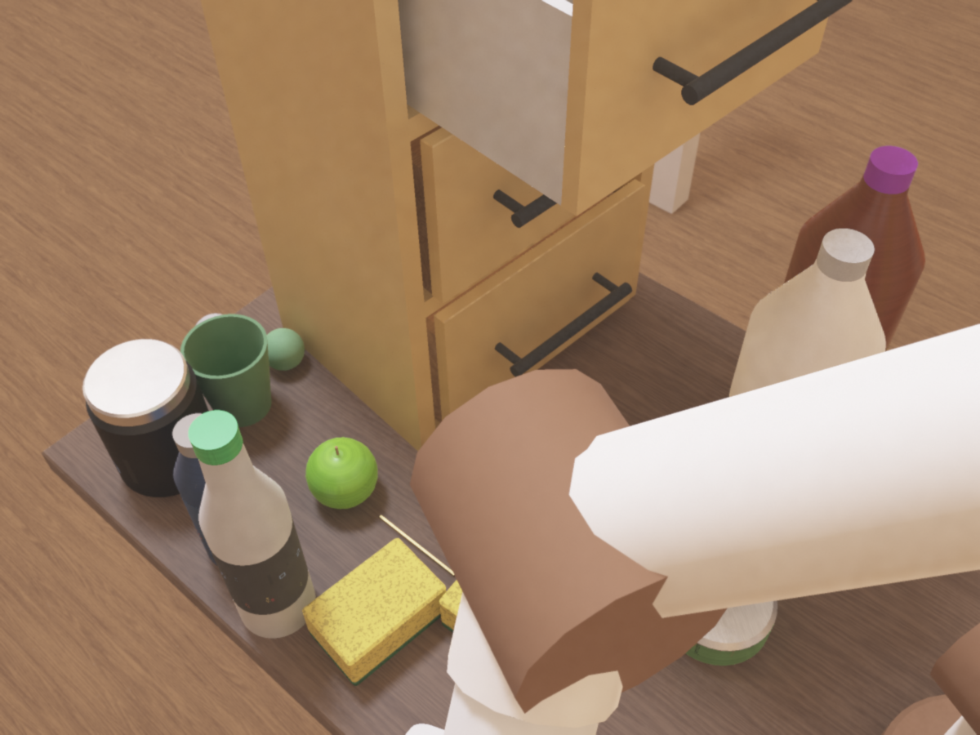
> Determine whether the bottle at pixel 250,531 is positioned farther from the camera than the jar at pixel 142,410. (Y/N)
N
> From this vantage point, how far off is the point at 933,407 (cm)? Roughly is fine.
32
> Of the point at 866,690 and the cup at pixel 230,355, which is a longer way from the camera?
cup at pixel 230,355
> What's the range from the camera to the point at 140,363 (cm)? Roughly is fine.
80
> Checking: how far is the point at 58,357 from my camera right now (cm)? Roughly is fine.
202
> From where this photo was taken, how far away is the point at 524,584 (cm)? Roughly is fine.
40
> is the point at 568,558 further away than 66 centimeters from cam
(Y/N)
N
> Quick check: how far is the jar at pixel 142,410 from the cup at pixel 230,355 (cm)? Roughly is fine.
15
